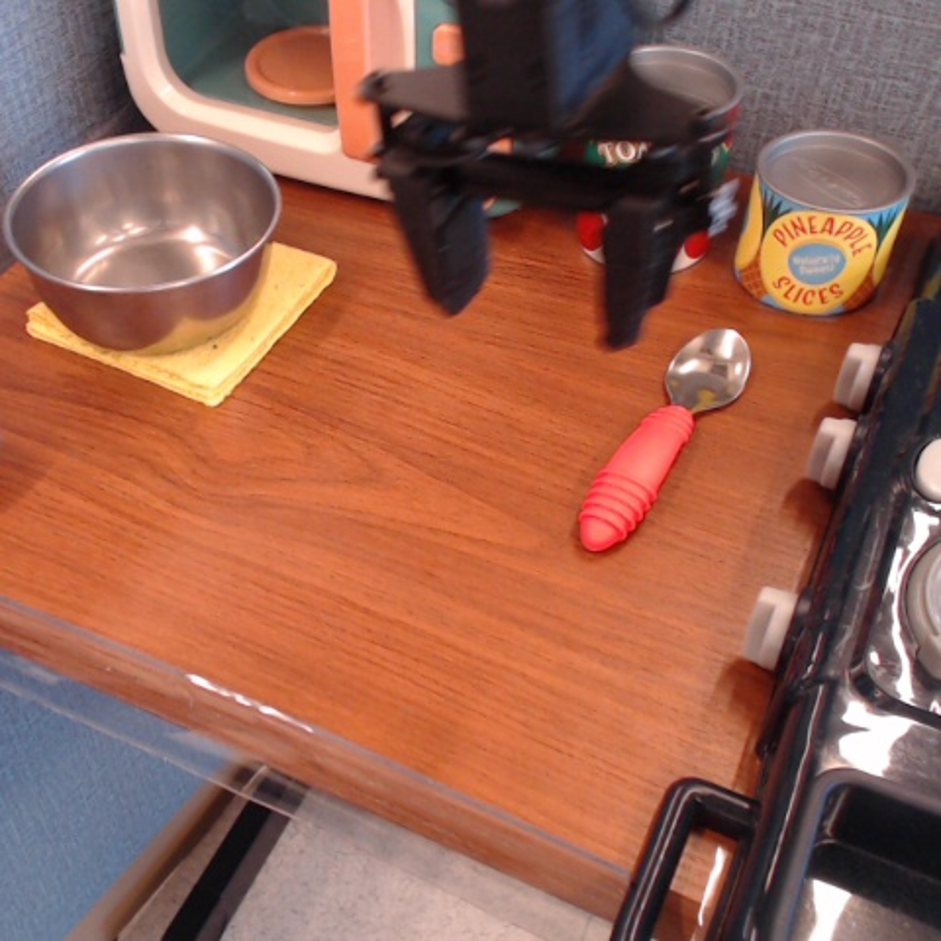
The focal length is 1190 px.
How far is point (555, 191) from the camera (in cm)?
31.7
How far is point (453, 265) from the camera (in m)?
0.350
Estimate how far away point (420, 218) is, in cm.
33.6
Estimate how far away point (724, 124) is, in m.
0.286
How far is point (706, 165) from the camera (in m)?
0.291
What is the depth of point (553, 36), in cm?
27.9
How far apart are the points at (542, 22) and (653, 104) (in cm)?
3.9
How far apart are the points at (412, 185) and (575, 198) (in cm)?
4.6
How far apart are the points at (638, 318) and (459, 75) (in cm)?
8.2
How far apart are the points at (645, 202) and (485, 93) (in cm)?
4.9
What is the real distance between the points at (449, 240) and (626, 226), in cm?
6.1
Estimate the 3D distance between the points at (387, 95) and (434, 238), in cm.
4.1
